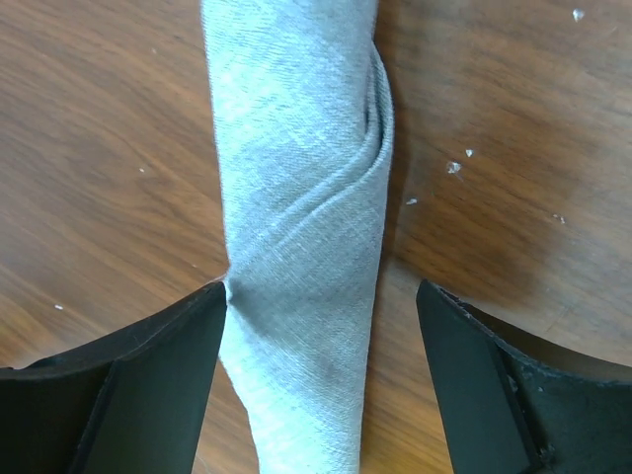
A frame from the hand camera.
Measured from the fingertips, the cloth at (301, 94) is 7.1 centimetres away.
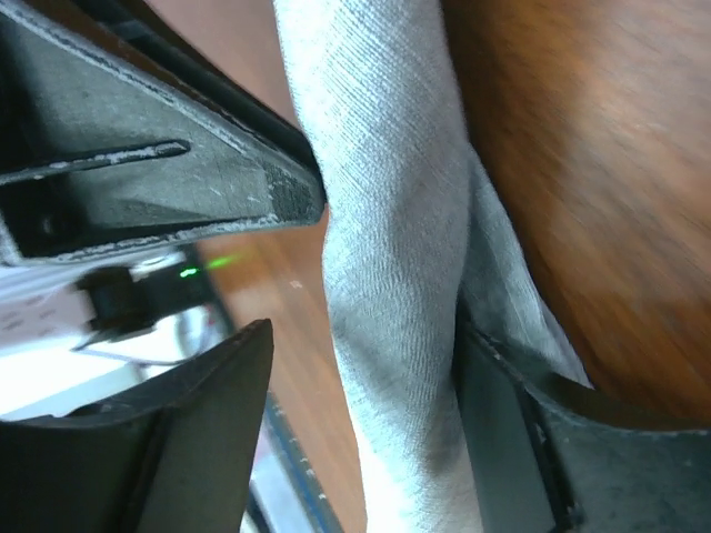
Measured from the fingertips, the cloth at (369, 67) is 8.5 centimetres away.
